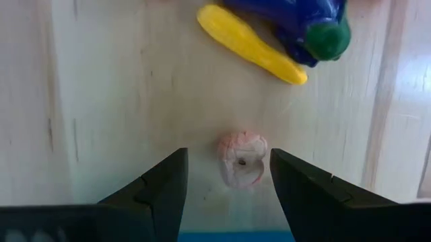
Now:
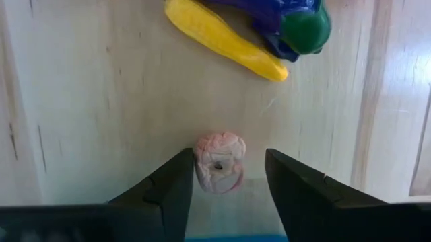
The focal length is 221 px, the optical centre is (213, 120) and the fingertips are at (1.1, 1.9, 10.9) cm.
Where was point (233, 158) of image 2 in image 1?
[256, 155]
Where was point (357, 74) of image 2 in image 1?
[370, 80]
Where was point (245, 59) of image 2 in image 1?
[268, 64]
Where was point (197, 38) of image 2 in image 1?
[226, 44]
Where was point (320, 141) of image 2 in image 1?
[334, 142]
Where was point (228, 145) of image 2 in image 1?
[251, 143]
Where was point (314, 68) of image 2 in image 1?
[331, 74]
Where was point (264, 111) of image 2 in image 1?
[284, 112]
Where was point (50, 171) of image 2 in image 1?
[81, 165]
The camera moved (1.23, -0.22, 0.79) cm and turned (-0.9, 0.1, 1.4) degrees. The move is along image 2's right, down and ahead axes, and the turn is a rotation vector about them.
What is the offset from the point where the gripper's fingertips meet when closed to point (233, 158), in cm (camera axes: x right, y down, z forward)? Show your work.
Match in image 1: (256, 155)
Lens distortion: small
Without the rotation = (256, 155) rotated by (0.9, -0.1, -1.4) degrees = (256, 150)
Shift in x = 256 - 233 = 23 px
Pixels from centre = 256 - 213 = 43 px
Depth = (focal length × move right - pixels from centre × move ahead) / shift = (221 × 1.23 - 43 × 0.79) / 23 = (271.83 - 33.97) / 23 = 237.86 / 23 = 10.3 cm
Right of the camera = (x - centre x) × depth / focal length = (233 - 213) × 10.3 / 221 = 0.9 cm
Down from the camera = (y - centre y) × depth / focal length = (158 - 120) × 10.3 / 221 = 1.8 cm
Offset = (right, down, depth) - fingertips = (0.9, 1.8, 10.3) - (1.1, 1.9, 10.9) = (-0.2, -0.1, -0.6) cm
Between the fingers? yes
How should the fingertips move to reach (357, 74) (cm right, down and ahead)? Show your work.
Match in image 1: (370, 80)
Lens distortion: small
Without the rotation = (370, 80) rotated by (0.9, -0.1, -1.4) degrees = (369, 73)
Shift in x = 369 - 357 = 12 px
Pixels from centre = 369 - 213 = 156 px
Depth = (focal length × move right - pixels from centre × move ahead) / shift = (221 × 1.23 - 156 × 0.79) / 12 = (271.83 - 123.24) / 12 = 148.59 / 12 = 12.4 cm
Right of the camera = (x - centre x) × depth / focal length = (357 - 213) × 12.4 / 221 = 8.1 cm
Down from the camera = (y - centre y) × depth / focal length = (74 - 120) × 12.4 / 221 = -2.6 cm
Offset = (right, down, depth) - fingertips = (8.1, -2.6, 12.4) - (1.1, 1.9, 10.9) = (7.0, -4.5, 1.5) cm
Between the fingers? no
